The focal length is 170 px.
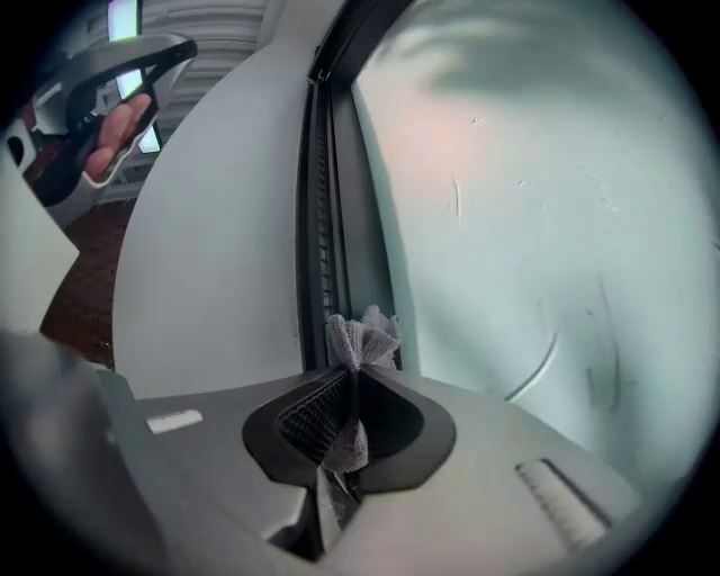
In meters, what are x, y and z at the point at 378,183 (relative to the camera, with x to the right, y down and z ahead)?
(0.029, -0.140, 0.217)

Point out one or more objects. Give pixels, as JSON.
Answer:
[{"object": "grey mesh cloth", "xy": [362, 335]}, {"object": "glass", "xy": [540, 224]}]

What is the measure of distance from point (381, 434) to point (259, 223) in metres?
0.288

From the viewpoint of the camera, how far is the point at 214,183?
0.212 metres

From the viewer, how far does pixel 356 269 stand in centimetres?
18.1

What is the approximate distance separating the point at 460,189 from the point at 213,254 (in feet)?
1.005

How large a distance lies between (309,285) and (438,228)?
0.136 m

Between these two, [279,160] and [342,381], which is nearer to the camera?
[342,381]

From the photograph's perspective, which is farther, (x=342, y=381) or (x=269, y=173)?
(x=269, y=173)

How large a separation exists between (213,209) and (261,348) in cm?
22.5

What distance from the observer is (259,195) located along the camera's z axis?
0.241 metres

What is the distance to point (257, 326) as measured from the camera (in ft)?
0.671

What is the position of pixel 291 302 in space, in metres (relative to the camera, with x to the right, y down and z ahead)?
(-0.093, 0.025, 0.231)

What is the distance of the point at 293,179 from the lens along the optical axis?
0.271 metres

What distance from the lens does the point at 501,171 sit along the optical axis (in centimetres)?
9.1

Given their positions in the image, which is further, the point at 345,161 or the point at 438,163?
the point at 345,161

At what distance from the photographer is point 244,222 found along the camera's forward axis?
22.4cm

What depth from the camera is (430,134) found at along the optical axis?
138 mm
